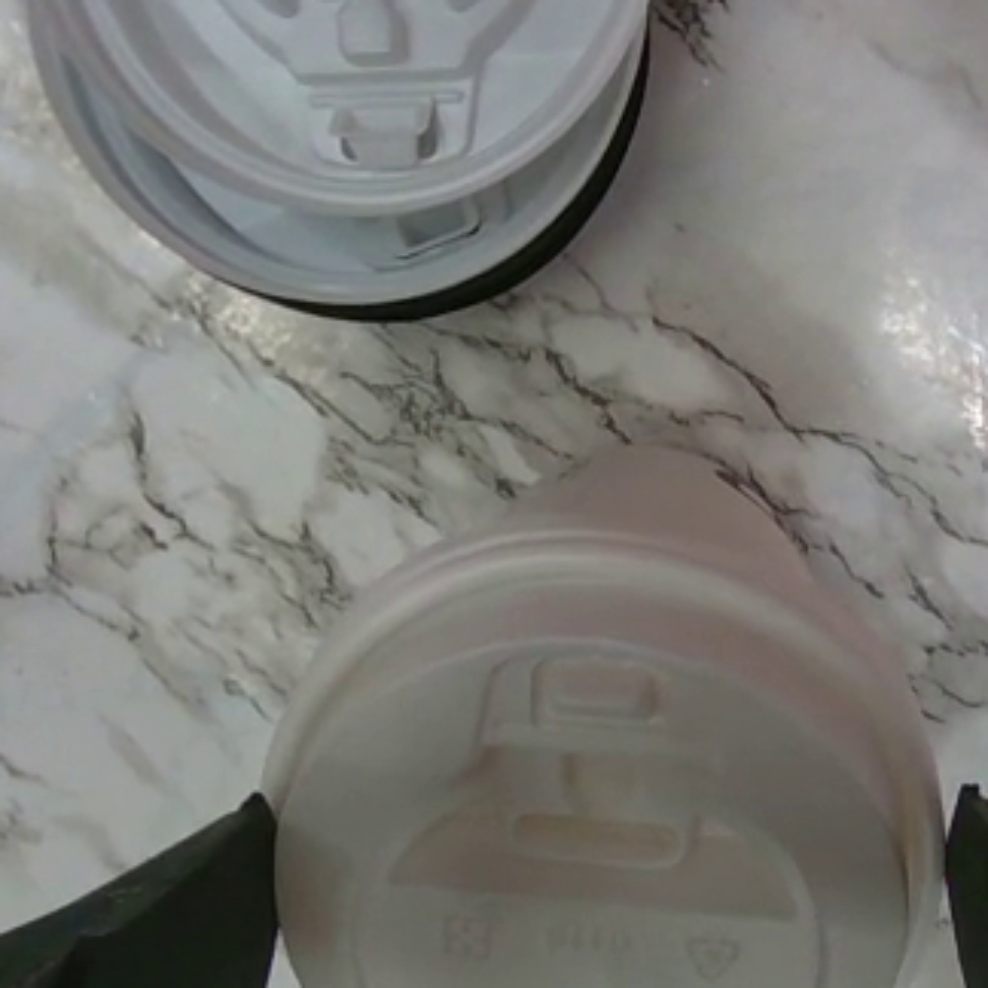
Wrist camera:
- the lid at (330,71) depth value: 17.8cm
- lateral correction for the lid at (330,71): left
